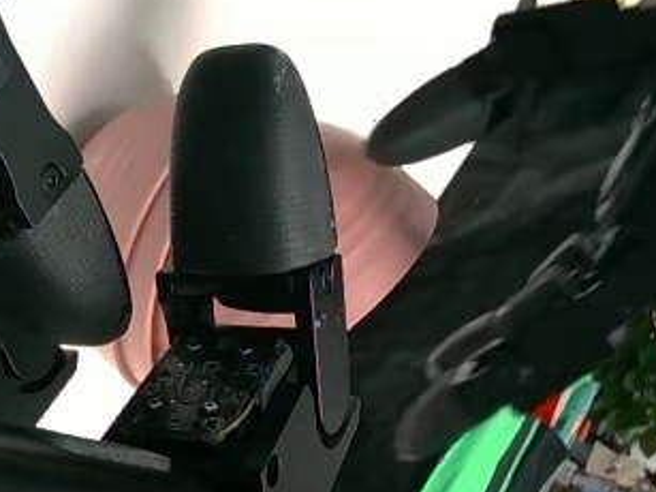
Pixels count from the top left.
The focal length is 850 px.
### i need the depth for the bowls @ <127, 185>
Approx. 29.3 cm

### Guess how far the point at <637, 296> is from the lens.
Approx. 26.7 cm

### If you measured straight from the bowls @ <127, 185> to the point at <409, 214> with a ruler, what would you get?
Approx. 10.0 cm

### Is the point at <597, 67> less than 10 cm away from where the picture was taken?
No

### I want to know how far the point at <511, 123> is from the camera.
Approx. 29.5 cm

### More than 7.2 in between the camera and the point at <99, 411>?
Yes

